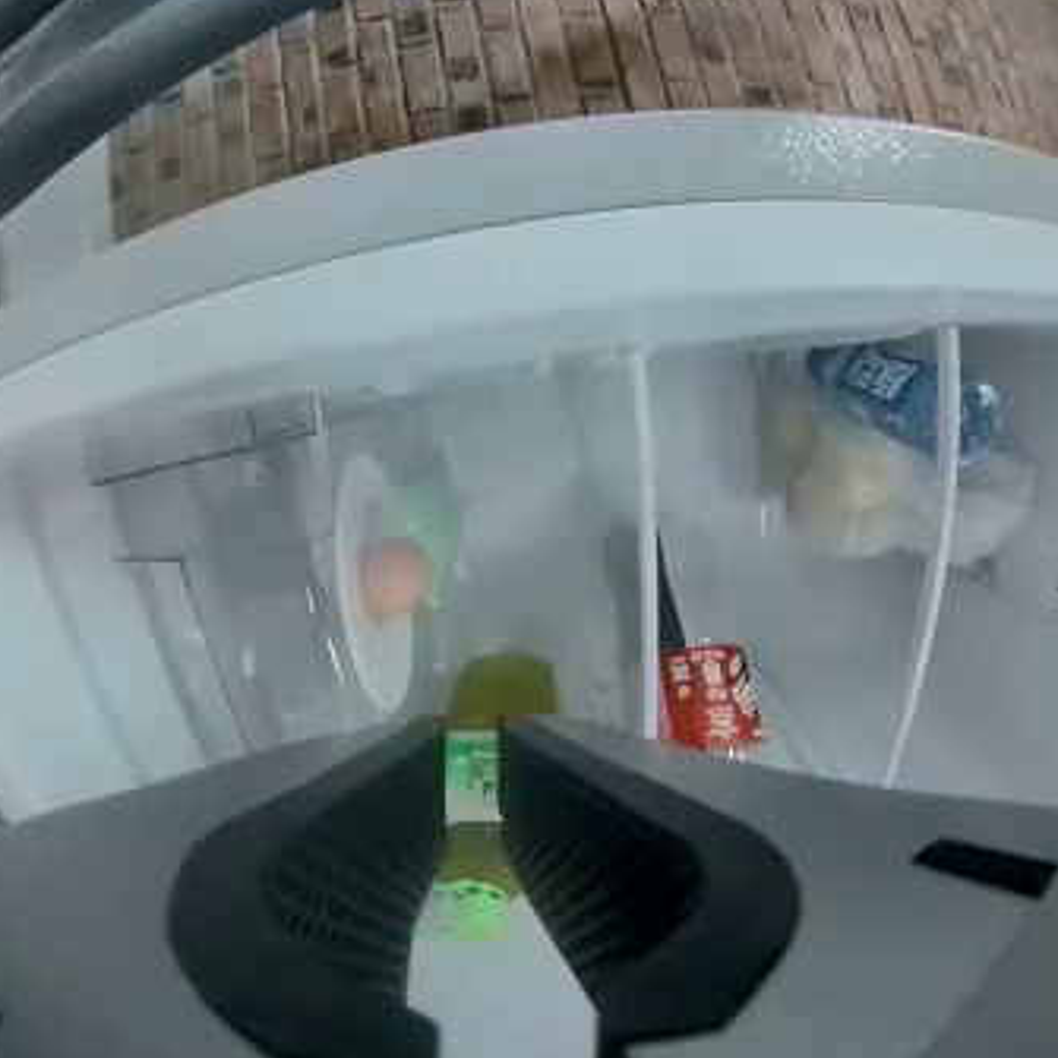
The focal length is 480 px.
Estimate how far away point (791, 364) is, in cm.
42.3
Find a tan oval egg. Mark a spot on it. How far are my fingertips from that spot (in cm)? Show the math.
Where the fingertips would meet: at (510, 705), depth ≈ 11.0 cm
Tan oval egg: at (396, 573), depth ≈ 26.2 cm
Forward = object depth - fingertip depth = 26.2 - 11.0 = 15.2 cm
Right of the fingertips ≈ -5.4 cm
Down from the fingertips ≈ -0.4 cm
Total distance = sqrt(forward^2 + right^2 + down^2) = sqrt(15.2^2 + (-5.4)^2 + (-0.4)^2) = 16.1 cm
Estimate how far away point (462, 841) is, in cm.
28.6
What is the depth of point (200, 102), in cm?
55.8
